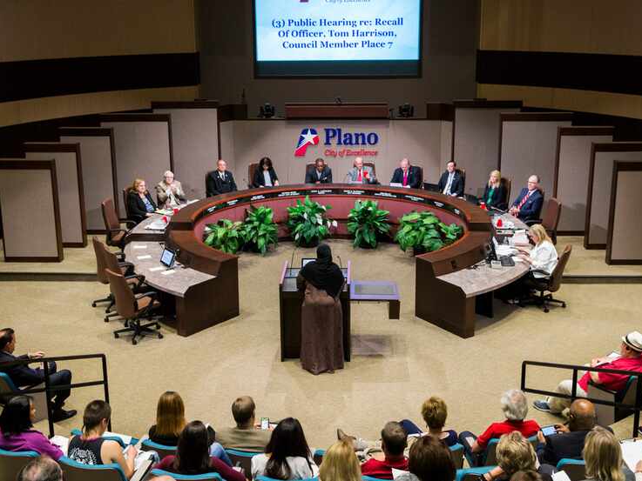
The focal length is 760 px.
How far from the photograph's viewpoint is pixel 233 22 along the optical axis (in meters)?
18.1

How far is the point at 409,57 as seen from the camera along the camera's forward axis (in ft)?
56.8

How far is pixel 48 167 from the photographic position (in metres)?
11.5

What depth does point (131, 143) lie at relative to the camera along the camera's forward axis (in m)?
14.4

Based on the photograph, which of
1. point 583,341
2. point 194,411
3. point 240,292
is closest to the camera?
point 194,411

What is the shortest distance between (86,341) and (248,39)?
433 inches

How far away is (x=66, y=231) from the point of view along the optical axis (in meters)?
12.5

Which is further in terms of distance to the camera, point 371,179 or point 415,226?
point 371,179

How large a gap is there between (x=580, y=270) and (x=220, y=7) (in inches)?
435

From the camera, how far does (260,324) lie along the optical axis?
932 cm

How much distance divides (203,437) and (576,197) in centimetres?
987

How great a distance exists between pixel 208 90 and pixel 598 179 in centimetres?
1011

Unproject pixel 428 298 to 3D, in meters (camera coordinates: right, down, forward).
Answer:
(1.31, 0.72, 9.32)

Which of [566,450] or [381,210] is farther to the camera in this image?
[381,210]

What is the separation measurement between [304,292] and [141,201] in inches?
201

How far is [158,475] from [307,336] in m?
3.55

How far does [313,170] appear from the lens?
1417 cm

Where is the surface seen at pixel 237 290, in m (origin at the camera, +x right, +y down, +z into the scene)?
(-1.05, 0.63, 9.56)

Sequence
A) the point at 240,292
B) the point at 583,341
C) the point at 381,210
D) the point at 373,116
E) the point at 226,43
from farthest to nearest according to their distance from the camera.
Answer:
the point at 226,43
the point at 373,116
the point at 381,210
the point at 240,292
the point at 583,341

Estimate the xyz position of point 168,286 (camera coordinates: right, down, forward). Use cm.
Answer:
(-179, 54, 899)

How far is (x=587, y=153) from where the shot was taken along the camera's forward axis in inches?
500

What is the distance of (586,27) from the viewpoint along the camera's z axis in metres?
14.7

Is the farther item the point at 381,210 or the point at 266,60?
the point at 266,60
